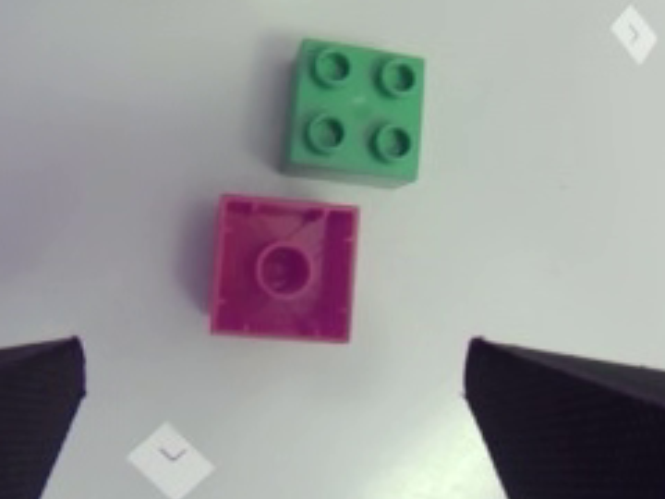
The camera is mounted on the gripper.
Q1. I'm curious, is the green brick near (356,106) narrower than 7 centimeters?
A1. Yes

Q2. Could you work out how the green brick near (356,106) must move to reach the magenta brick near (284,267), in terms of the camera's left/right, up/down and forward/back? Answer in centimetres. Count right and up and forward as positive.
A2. (-1.7, -3.8, -0.3)

